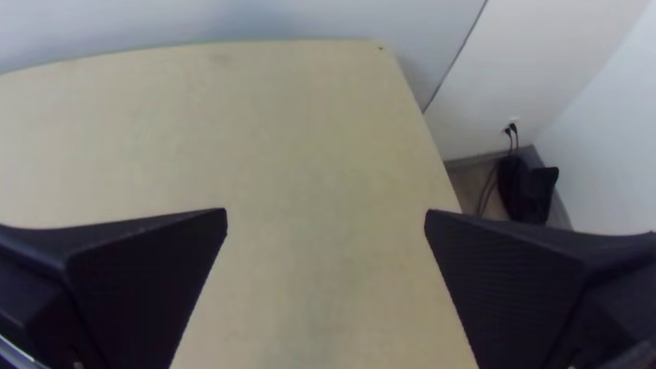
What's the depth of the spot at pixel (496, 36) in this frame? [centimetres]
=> Around 70.6 cm.
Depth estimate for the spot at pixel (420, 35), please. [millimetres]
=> About 664 mm.
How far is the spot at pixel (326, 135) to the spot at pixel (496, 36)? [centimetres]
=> Roughly 61.5 cm.
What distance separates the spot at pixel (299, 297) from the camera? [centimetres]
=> About 33.9 cm.
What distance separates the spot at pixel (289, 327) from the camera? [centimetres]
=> It's roughly 32.2 cm from the lens.
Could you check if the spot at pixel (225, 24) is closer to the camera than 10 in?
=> No
